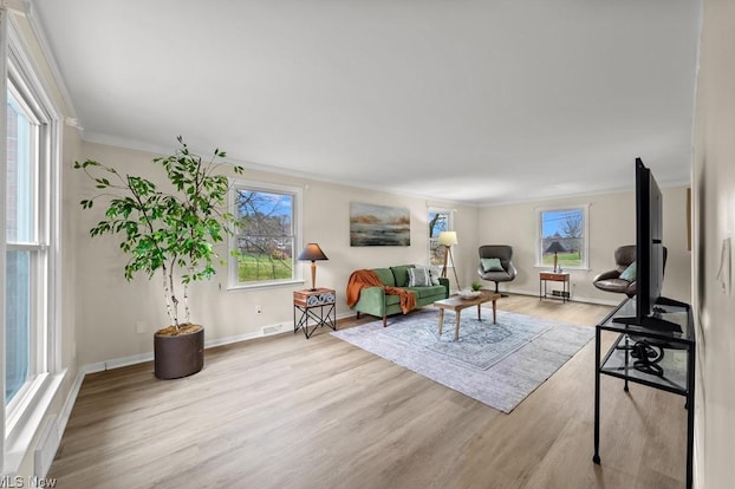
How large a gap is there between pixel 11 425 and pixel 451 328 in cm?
390

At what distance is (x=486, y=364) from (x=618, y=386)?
1.04 meters

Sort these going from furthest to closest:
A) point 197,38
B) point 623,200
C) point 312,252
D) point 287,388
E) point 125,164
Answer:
point 623,200 → point 312,252 → point 125,164 → point 287,388 → point 197,38

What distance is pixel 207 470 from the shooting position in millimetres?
1670

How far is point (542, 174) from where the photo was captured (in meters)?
4.53

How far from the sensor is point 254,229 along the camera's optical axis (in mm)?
4031

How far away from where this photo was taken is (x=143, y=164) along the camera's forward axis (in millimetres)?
3249

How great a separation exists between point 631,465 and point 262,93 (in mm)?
3256

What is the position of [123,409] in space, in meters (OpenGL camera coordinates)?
(-1.84, -1.24, -2.28)

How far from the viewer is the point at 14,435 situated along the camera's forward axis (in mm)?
1382

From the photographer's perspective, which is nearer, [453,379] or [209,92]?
[209,92]

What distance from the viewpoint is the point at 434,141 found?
3.19 m

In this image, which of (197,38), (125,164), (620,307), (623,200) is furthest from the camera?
(623,200)

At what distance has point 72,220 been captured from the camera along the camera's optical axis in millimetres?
2578

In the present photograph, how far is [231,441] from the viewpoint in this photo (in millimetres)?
1907

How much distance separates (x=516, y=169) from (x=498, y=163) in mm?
485

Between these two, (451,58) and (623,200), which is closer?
(451,58)

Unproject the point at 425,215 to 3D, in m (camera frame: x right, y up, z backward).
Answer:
(1.25, 0.62, -6.39)

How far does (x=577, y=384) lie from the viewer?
2.57 m

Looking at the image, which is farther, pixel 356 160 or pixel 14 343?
pixel 356 160

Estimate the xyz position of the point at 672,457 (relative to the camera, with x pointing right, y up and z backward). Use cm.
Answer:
(173, -121, -170)

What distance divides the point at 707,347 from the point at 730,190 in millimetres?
847

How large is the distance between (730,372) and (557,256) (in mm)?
6633
